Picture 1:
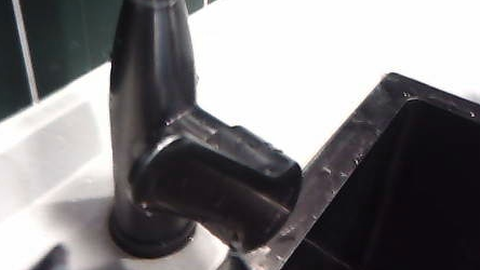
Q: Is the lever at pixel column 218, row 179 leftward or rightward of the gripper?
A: Right.
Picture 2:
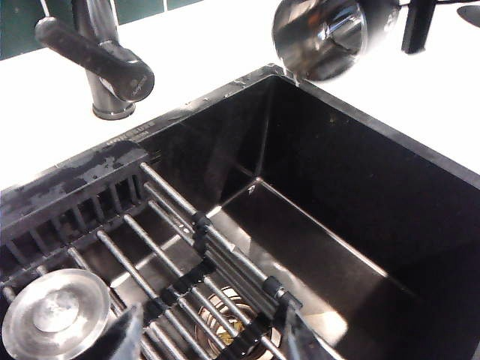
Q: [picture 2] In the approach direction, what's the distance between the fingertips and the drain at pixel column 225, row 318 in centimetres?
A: About 15.4 centimetres.
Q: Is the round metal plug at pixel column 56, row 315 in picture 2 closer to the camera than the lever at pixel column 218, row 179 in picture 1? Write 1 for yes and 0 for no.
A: 0
